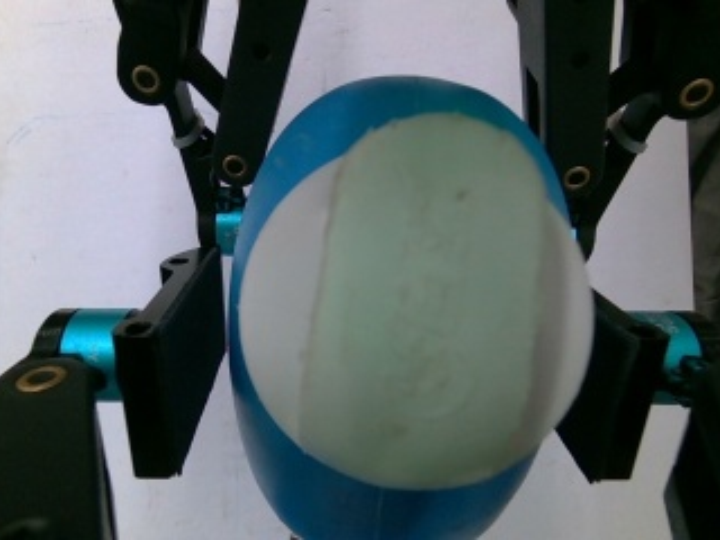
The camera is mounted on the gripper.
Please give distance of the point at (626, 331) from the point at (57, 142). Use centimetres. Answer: 38.5
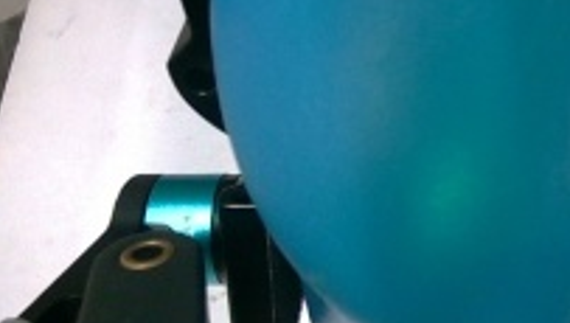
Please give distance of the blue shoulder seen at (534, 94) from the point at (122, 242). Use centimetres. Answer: 4.8
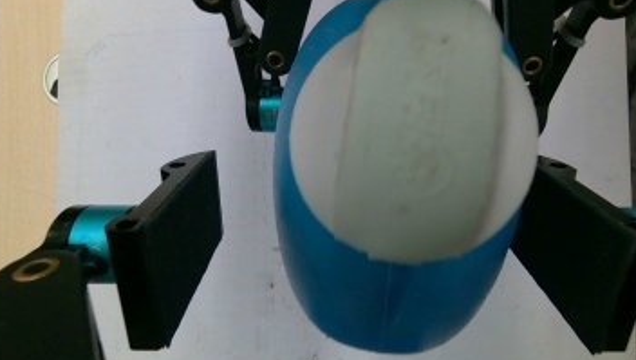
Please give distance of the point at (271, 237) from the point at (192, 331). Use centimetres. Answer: 11.0
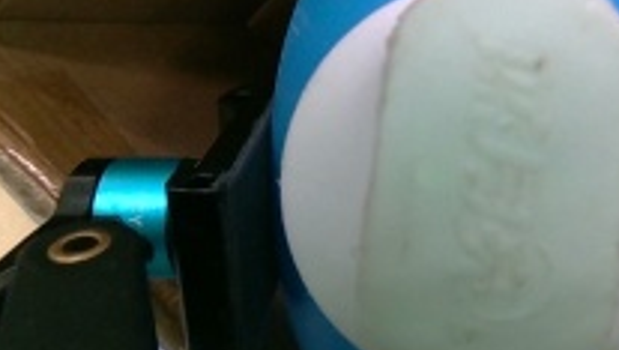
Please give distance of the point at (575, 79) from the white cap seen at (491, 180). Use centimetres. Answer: 1.3
